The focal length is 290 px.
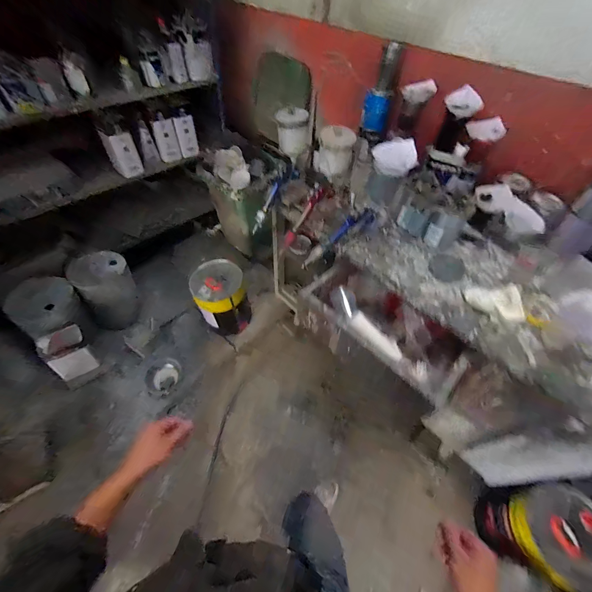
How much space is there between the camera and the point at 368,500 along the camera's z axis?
122.8cm

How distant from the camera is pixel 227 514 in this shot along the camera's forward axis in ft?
3.861

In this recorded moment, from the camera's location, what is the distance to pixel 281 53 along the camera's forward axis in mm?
1353

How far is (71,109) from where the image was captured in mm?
1173

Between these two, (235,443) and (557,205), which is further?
(235,443)

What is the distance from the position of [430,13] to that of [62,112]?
4.574 ft

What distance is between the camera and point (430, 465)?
1233mm

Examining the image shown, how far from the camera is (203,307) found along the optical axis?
1.409 metres

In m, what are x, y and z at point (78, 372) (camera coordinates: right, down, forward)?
(-1.093, 0.387, 1.439)

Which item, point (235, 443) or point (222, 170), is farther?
point (222, 170)

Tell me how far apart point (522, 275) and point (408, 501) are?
3.295ft

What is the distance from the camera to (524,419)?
0.803 metres

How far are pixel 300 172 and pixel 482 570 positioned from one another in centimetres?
107.7

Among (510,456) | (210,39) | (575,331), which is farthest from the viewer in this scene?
(210,39)

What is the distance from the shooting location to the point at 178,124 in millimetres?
1460

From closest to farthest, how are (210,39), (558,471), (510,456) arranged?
(558,471)
(510,456)
(210,39)

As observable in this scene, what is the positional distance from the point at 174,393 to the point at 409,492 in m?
1.169

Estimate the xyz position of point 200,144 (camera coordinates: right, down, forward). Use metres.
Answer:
(-0.527, -0.842, 1.586)

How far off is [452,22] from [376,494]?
173.4cm

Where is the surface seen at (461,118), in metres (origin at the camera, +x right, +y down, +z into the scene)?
(0.562, -0.601, 0.969)

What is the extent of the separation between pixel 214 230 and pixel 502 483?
6.548ft

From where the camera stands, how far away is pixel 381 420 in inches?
53.51
